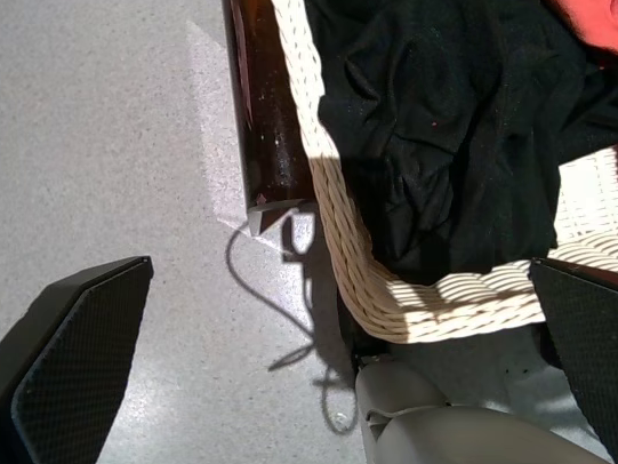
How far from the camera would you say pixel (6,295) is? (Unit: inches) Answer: roughly 25.0 in
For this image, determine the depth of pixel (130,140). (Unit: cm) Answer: roughly 62.6 cm
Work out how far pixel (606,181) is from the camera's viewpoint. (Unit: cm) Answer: roughly 28.4 cm
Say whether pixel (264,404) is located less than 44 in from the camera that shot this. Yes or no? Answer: yes
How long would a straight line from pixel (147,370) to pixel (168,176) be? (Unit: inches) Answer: roughly 10.8 in
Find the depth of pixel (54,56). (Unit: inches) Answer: roughly 25.0 in
